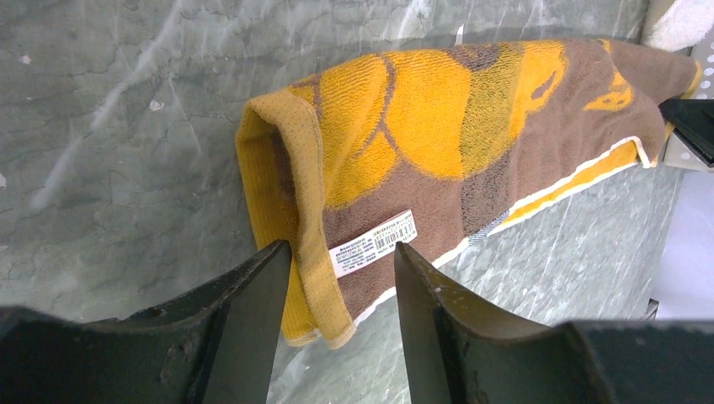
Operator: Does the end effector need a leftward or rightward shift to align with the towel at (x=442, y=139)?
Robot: right
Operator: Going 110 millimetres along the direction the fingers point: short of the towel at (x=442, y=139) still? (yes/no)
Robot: no
